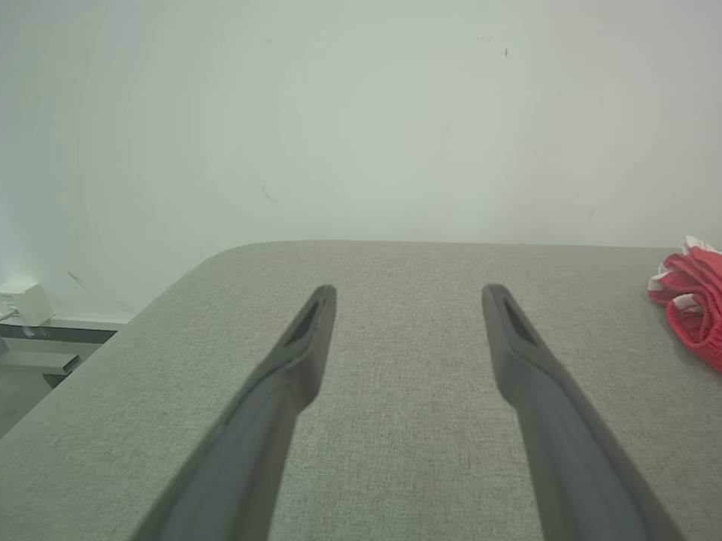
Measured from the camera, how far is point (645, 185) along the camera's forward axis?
56.7cm

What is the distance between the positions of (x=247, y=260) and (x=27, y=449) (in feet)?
0.921

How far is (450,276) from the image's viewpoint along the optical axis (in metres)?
0.389

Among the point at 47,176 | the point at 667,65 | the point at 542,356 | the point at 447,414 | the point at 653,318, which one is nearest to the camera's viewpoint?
the point at 542,356

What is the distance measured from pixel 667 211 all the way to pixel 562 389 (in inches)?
28.61

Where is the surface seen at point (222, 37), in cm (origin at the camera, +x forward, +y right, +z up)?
(59.6, -21.3, 36.4)

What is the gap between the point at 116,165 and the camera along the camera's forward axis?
714mm

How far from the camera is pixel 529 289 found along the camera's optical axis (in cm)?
35.0

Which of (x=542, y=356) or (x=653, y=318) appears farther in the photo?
(x=653, y=318)

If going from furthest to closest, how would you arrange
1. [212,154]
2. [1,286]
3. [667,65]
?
[1,286], [212,154], [667,65]

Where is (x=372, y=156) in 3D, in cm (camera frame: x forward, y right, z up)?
(62.8, 2.2, 19.4)

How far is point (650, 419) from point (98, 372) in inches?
16.80

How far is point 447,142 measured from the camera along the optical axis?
598 mm

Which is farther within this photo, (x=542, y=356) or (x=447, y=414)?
(x=447, y=414)

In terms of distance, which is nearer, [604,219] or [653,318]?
[653,318]

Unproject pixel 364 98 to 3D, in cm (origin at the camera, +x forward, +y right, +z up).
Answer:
(59.4, 0.7, 27.7)

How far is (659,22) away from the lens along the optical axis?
1.564 feet

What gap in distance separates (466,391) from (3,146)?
0.952m

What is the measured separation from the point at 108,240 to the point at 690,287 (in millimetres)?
940

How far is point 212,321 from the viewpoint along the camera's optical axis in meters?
0.360

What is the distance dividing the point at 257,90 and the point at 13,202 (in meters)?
0.579

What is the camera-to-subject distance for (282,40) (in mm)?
583

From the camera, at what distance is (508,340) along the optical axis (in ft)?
0.272
